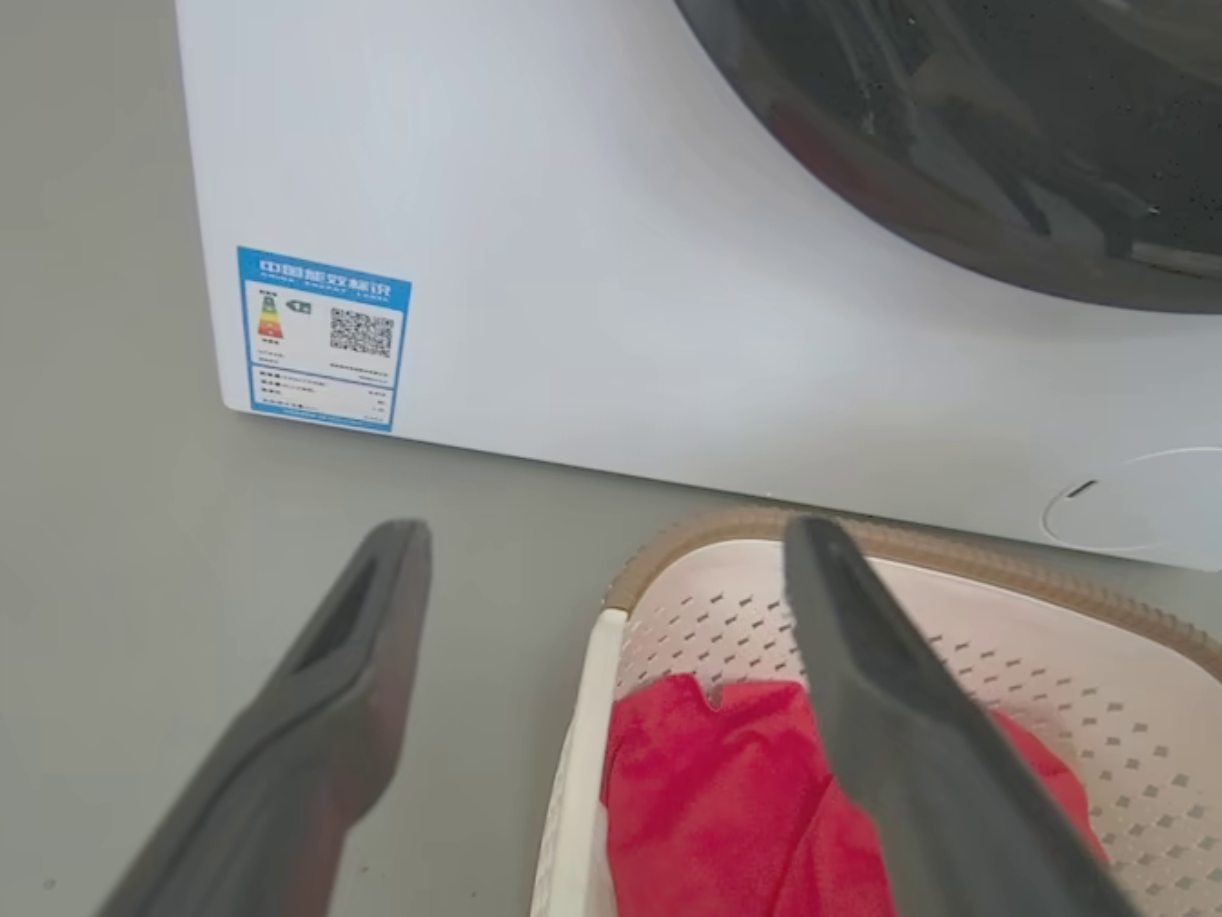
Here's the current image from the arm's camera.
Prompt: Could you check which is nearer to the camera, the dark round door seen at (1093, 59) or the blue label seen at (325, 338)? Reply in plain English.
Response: That would be the dark round door.

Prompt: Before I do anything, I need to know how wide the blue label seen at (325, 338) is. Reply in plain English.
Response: roughly 7.2 cm

